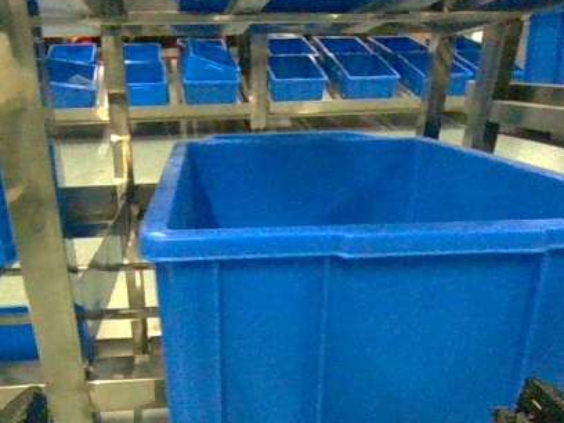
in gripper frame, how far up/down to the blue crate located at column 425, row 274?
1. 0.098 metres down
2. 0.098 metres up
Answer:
1. 0.098 metres down
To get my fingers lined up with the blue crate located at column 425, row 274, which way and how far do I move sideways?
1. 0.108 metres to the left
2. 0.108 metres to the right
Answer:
2. 0.108 metres to the right
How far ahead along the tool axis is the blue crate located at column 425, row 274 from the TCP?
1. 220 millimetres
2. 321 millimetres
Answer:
1. 220 millimetres
